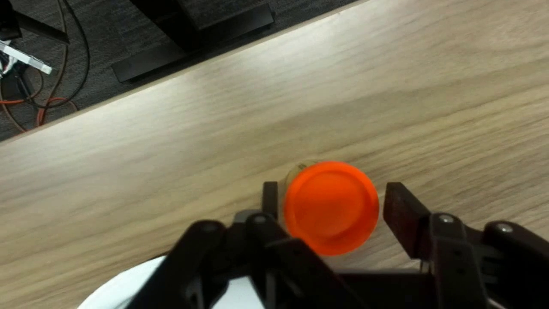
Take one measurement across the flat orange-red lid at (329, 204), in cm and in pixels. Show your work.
Actual size ~ 5.1 cm
Edge pixels: (328, 256), (331, 161)
Size in the image = sqrt((331 - 328)**2 + (256 - 161)**2) = 95 px
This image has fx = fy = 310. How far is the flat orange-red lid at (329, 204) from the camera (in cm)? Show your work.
Depth = focal length * actual size / size in the image = 310 * 5.1 / 95 = 16.6 cm
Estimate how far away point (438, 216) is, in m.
0.124
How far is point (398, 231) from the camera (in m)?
0.151
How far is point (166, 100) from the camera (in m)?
0.204
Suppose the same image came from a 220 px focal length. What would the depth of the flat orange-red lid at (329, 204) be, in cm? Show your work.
Depth = focal length * actual size / size in the image = 220 * 5.1 / 95 = 11.8 cm
